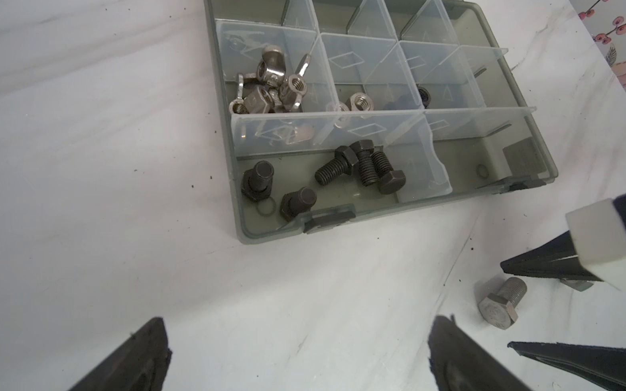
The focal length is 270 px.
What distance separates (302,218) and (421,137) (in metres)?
0.119

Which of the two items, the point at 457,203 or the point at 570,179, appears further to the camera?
the point at 570,179

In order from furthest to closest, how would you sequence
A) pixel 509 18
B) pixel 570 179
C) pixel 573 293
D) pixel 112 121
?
pixel 509 18 → pixel 570 179 → pixel 573 293 → pixel 112 121

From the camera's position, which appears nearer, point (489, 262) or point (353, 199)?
point (353, 199)

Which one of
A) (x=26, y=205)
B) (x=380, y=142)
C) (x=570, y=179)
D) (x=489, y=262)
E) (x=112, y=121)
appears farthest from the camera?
(x=570, y=179)

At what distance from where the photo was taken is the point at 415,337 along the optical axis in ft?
0.722

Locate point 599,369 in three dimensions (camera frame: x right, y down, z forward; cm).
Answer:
(17.0, 9.6, 17.5)

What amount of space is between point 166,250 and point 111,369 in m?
0.112

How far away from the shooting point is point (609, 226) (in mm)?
138

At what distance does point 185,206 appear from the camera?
184mm

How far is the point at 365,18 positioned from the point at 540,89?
1.013 feet

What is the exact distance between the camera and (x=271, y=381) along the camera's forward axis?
17.6cm

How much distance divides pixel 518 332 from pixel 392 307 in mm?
132

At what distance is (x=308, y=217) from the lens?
0.156 meters

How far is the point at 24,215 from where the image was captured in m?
0.151

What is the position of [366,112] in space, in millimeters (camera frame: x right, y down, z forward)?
(36, -54, 186)

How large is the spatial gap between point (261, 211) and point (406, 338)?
14.5 centimetres

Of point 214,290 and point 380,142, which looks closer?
point 214,290

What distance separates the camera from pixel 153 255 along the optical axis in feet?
0.557

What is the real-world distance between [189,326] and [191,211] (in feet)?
0.224

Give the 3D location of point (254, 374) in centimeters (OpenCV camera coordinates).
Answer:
(-3.8, 10.5, 17.4)

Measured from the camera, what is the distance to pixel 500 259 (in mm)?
275

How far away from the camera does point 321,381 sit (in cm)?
18.7
